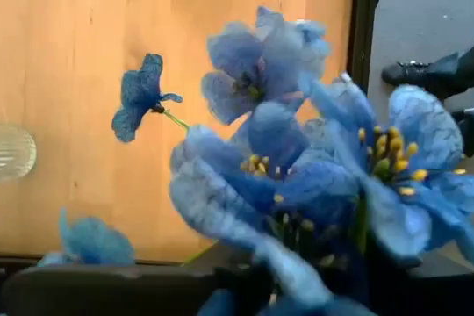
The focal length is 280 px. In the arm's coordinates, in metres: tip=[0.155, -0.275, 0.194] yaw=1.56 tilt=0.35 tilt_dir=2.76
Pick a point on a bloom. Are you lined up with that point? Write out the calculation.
Bloom: pixel (421, 196)
Going straight down, the gripper lands at: (297, 210)
Offset right in the image: about 0.026 m
Offset up in the image: about 0.010 m
Image right, in the arm's axes = (cos(yaw), sin(yaw)) = (cos(1.56), sin(1.56)) = (0.011, 1.000)
Image up, in the arm's axes = (-sin(yaw), cos(yaw)) = (-1.000, 0.011)
Move = offset right * image right + offset up * image up = 0.026 * (0.011, 1.000) + 0.010 * (-1.000, 0.011) = (-0.010, 0.026) m
New position = tip + move = (0.155, -0.275) + (-0.010, 0.026) = (0.145, -0.249) m
Distance to move = sqrt((-0.010)^2 + 0.026^2) = 0.028 m
Lined up (within 0.02 m)? 0.028 >= 0.02, so no
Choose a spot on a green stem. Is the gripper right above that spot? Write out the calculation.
Green stem: pixel (172, 118)
Going straight down, the gripper lands at: (297, 210)
Offset right in the image: about -0.087 m
Offset up in the image: about 0.058 m
Image right, in the arm's axes = (cos(yaw), sin(yaw)) = (cos(1.56), sin(1.56)) = (0.011, 1.000)
Image up, in the arm's axes = (-sin(yaw), cos(yaw)) = (-1.000, 0.011)
Move = offset right * image right + offset up * image up = -0.087 * (0.011, 1.000) + 0.058 * (-1.000, 0.011) = (-0.059, -0.086) m
New position = tip + move = (0.155, -0.275) + (-0.059, -0.086) = (0.096, -0.361) m
Distance to move = sqrt((-0.059)^2 + (-0.086)^2) = 0.104 m
Lined up (within 0.02 m)? 0.104 >= 0.02, so no
